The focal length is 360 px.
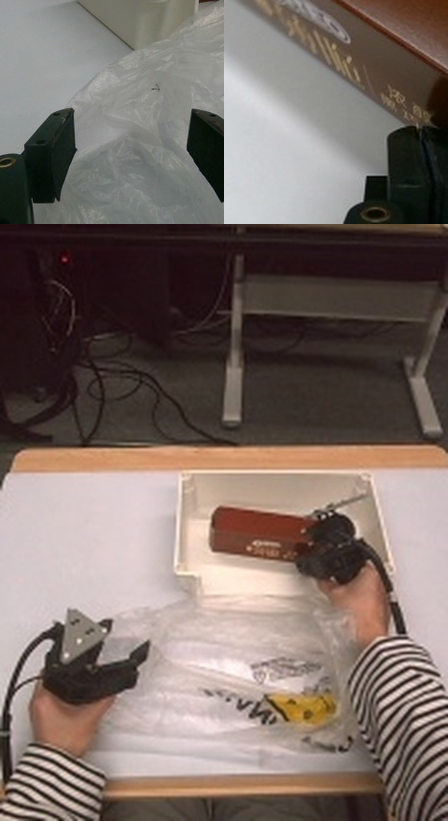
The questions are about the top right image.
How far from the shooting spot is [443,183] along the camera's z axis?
0.071 meters

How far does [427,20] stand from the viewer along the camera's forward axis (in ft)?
0.232

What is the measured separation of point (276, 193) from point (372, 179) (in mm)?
52

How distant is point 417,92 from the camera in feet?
0.272

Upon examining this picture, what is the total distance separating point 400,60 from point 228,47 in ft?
0.325

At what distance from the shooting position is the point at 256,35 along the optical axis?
157mm

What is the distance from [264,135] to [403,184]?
0.077 m

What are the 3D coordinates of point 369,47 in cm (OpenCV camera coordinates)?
(0.9, -1.7, 9.9)

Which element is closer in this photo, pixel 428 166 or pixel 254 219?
pixel 428 166

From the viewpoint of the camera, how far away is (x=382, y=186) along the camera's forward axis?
0.087 metres

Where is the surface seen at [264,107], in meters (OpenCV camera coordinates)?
(-0.026, -0.002, 0.143)

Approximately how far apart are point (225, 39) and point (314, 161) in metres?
0.067

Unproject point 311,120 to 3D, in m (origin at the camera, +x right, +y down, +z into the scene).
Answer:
(-0.009, 0.003, 0.137)

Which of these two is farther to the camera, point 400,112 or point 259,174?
point 259,174

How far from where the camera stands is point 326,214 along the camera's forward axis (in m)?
0.122

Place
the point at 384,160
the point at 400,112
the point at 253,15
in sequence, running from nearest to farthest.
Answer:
the point at 400,112 < the point at 384,160 < the point at 253,15

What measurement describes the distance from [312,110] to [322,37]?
0.032 m

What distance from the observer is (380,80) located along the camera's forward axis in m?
0.094

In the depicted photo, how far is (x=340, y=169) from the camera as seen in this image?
12.7 cm

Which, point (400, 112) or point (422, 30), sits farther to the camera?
point (400, 112)

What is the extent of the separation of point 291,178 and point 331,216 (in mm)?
20

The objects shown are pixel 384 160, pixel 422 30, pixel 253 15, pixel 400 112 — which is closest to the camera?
pixel 422 30

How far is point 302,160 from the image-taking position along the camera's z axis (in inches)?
5.19
